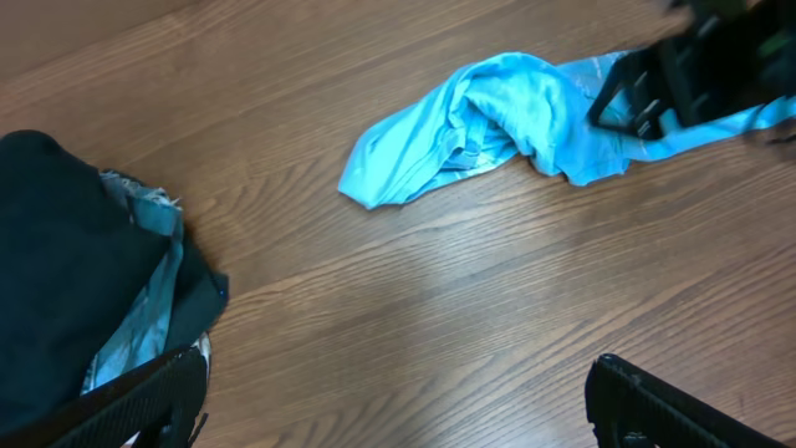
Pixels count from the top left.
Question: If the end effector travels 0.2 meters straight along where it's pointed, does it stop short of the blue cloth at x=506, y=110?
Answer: Yes.

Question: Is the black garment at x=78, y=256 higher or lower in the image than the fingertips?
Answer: The black garment at x=78, y=256 is higher in the image.

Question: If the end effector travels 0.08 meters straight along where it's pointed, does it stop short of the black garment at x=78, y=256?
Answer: Yes.

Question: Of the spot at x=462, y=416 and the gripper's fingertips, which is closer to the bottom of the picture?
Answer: The spot at x=462, y=416 is nearer the bottom of the picture than the gripper's fingertips.

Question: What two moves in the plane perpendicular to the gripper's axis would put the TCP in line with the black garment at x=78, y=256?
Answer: You'd move 23.9 centimeters to the left and 8.1 centimeters down.

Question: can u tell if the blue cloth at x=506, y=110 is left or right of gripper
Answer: Should be right.

